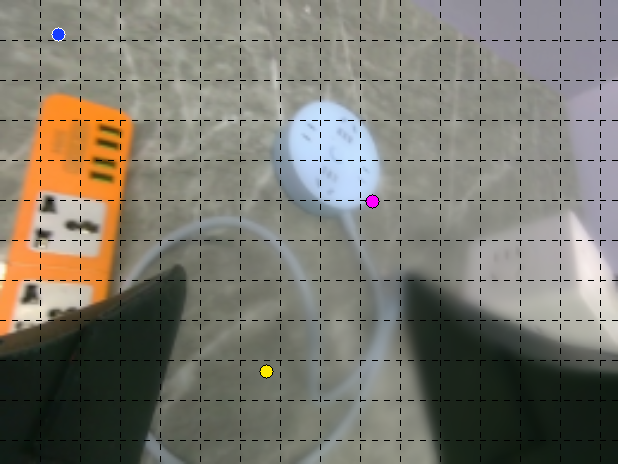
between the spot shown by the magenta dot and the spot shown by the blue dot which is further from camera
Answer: the spot shown by the magenta dot
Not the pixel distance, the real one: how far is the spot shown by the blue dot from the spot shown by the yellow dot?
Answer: 282 mm
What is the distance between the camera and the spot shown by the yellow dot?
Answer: 293 mm
